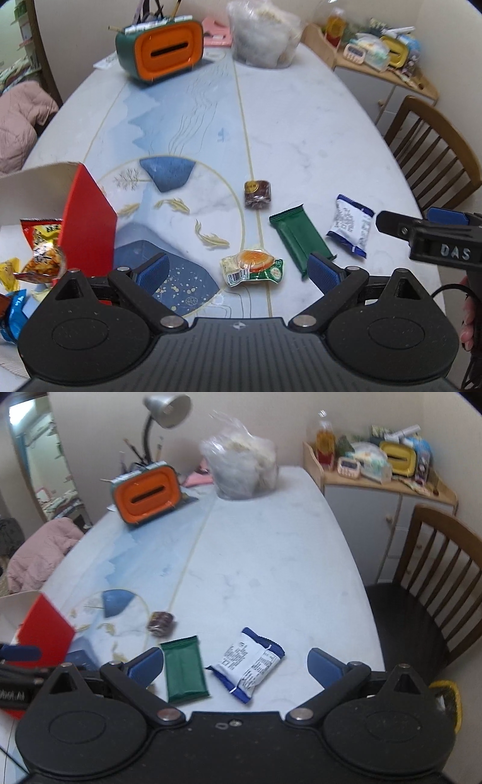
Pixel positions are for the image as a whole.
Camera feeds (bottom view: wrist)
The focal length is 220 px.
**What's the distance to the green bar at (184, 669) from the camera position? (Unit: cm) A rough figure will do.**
26 centimetres

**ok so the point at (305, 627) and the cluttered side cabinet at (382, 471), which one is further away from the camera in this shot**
the cluttered side cabinet at (382, 471)

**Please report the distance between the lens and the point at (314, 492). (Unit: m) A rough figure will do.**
0.58 metres

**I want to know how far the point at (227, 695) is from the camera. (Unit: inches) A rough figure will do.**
9 inches

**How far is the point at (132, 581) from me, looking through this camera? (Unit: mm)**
406 millimetres

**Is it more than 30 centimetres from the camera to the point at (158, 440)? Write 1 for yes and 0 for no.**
1

